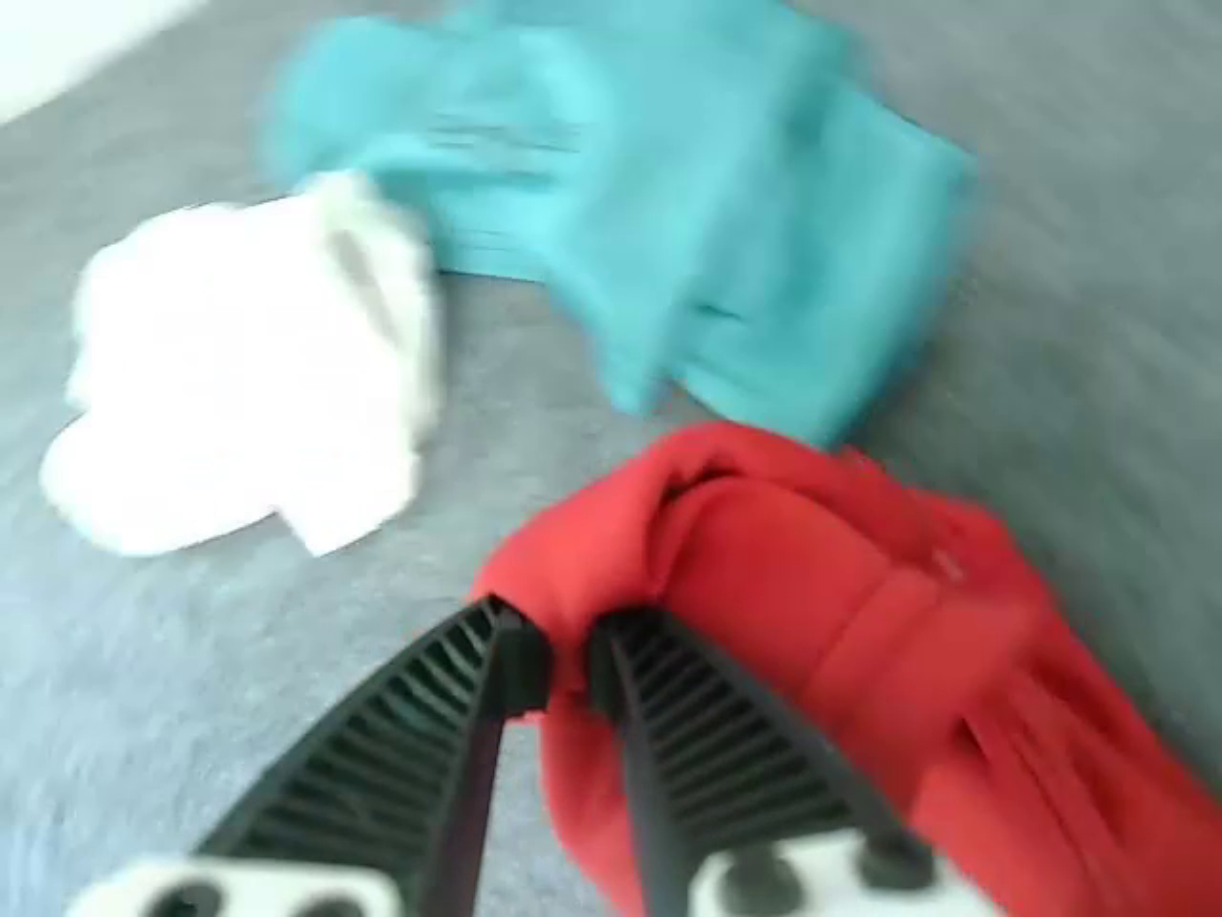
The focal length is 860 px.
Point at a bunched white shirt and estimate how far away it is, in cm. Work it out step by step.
Pixel: (251, 383)
Endpoints: (242, 207), (242, 526)
Size in pixels = 526 - 207 = 319 px
True size ≈ 12.3 cm
Distance = focal length * true size / size in pixels = 860 * 12.3 / 319 = 33.2 cm
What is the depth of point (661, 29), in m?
0.275
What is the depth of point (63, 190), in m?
0.444
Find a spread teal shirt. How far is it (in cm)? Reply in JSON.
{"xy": [671, 211], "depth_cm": 27.3}
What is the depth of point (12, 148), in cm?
46.8
